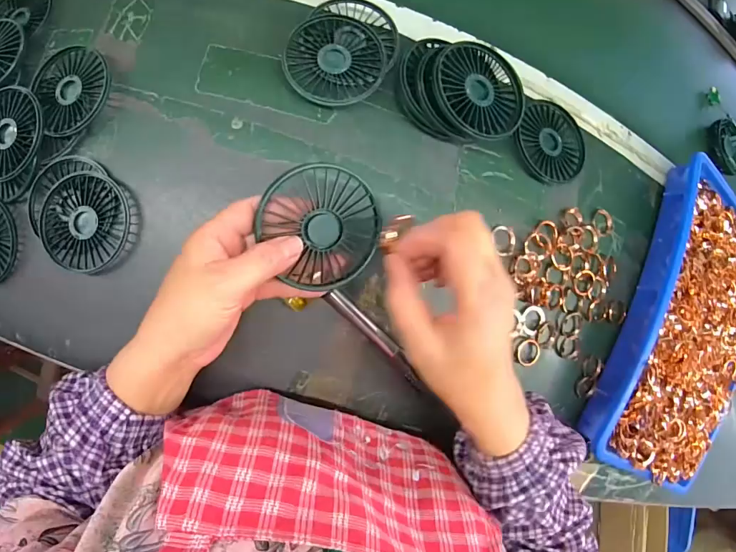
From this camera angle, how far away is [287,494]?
0.224m

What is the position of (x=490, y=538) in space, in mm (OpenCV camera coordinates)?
(89, 173, 252)

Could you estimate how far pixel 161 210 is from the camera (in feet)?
1.157

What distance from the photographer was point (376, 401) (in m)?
0.401

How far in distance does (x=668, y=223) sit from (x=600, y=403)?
0.747ft

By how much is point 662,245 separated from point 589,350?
0.158 meters

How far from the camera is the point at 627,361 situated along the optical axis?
0.415 m

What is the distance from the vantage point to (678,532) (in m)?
0.787

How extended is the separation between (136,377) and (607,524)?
0.894 meters

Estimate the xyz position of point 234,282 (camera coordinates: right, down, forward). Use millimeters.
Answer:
(-81, 3, 260)

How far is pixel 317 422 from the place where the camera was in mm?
315

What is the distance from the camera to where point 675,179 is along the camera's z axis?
0.446 meters

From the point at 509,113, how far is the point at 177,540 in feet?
1.335

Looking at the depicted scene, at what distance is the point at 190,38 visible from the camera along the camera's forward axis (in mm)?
348

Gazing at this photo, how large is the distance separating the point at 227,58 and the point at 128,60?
0.320 feet

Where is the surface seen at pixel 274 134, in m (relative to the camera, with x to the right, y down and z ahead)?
(-0.080, -0.126, 0.371)

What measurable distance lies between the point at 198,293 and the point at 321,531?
0.514 ft

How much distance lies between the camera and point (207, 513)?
0.197 metres
